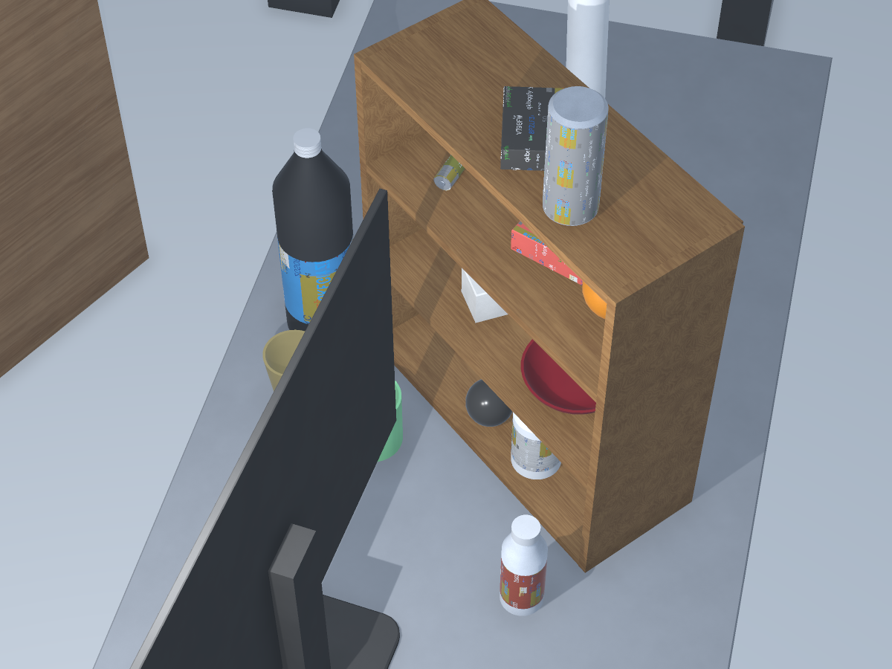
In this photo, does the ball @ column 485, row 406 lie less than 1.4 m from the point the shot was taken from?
No.
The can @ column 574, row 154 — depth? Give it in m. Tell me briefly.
Approximately 1.57 m.
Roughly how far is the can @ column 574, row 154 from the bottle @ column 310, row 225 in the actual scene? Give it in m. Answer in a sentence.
I get 0.49 m.
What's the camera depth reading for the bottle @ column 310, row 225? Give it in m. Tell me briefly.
Approximately 1.98 m.
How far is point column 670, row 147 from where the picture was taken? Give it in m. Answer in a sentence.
I'd say 2.36 m.
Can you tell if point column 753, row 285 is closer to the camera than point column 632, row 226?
No.
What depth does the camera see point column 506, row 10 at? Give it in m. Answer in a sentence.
It's 2.53 m away.
